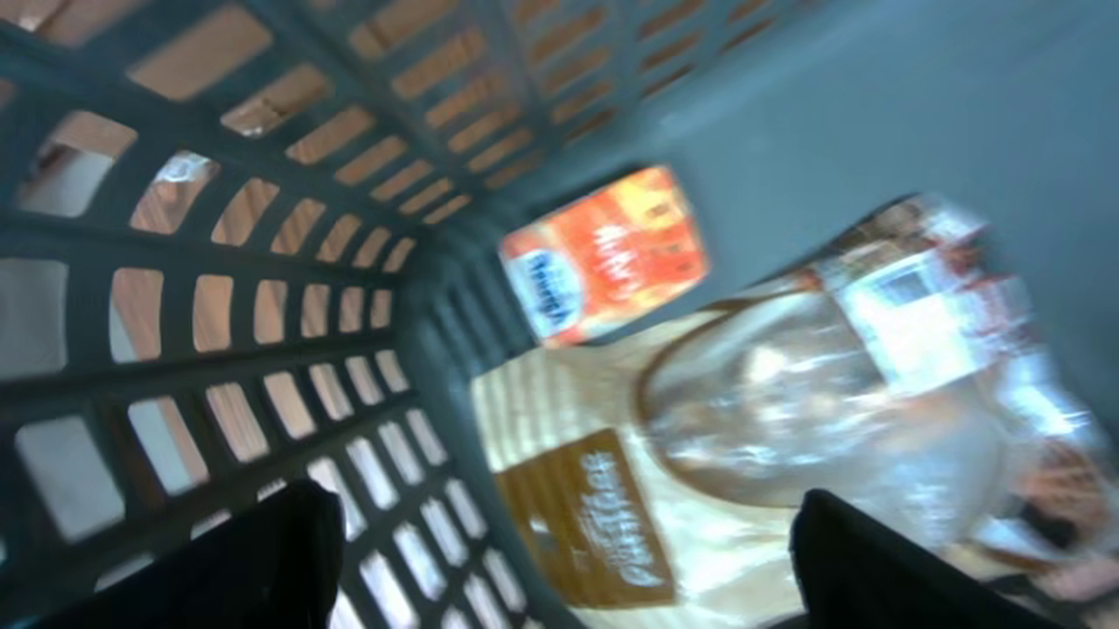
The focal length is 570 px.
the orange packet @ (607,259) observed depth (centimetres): 24.8
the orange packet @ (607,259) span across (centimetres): 5.7
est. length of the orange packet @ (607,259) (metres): 0.083
